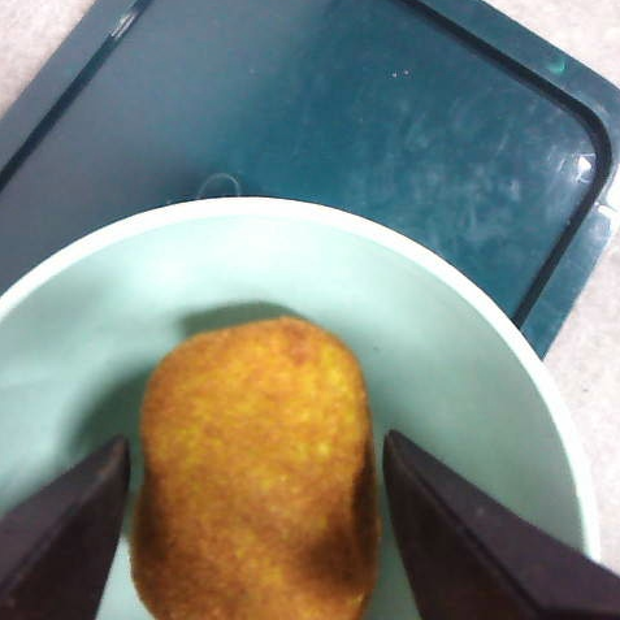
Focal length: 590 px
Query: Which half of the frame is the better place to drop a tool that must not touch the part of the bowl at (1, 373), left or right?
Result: right
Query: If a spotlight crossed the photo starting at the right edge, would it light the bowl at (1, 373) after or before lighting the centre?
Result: after
